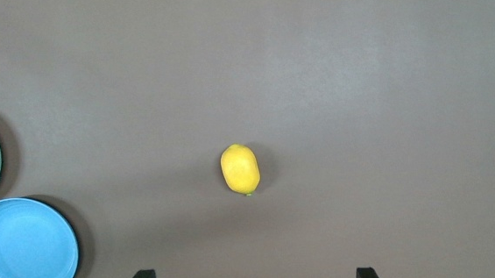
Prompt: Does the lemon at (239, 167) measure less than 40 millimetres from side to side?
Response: No

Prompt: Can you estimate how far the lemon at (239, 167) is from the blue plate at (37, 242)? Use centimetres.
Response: 40.3 centimetres

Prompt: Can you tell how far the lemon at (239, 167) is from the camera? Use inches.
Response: 21.7 inches

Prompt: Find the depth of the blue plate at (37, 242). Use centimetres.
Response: 60.8 centimetres

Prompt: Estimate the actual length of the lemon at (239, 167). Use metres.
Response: 0.087 metres

